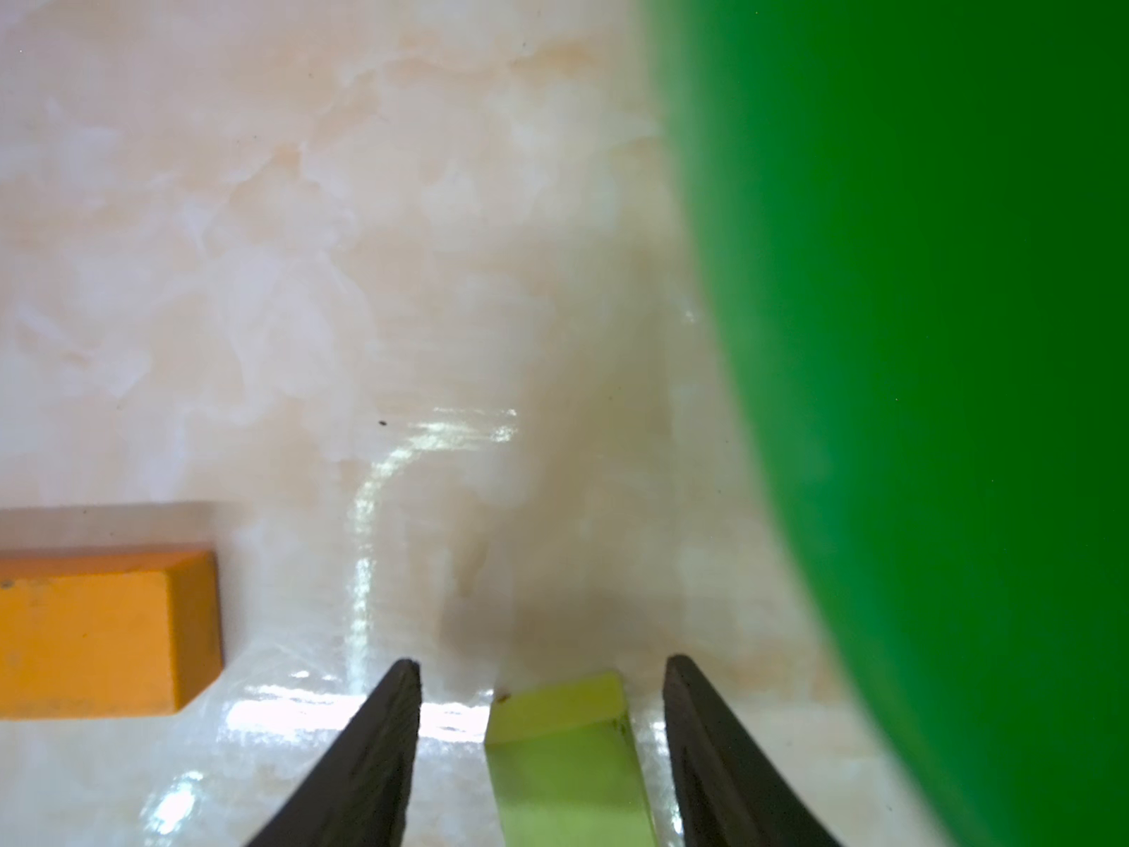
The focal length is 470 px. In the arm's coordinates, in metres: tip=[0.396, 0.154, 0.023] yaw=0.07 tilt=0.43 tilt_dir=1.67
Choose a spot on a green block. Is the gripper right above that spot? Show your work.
Green block: at (564, 763)
Where the gripper would land: (537, 646)
Error right in the picture ~ 0.005 m
Error up in the picture ~ -0.011 m
Picture right, in the arm's axes = (cos(yaw), sin(yaw)) = (cos(0.07), sin(0.07)) = (0.998, 0.070)
Picture up, in the arm's axes = (-sin(yaw), cos(yaw)) = (-0.070, 0.998)
Move = error right * picture right + error up * picture up = 0.005 * (0.998, 0.070) + (-0.011) * (-0.070, 0.998) = (0.006, -0.011) m
Target = tip + move = (0.396, 0.154) + (0.006, -0.011) = (0.402, 0.143) m
Length of the move = sqrt(0.006**2 + (-0.011)**2) = 0.013 m
Lined up (within 0.02 m)? 0.013 < 0.02, so yes
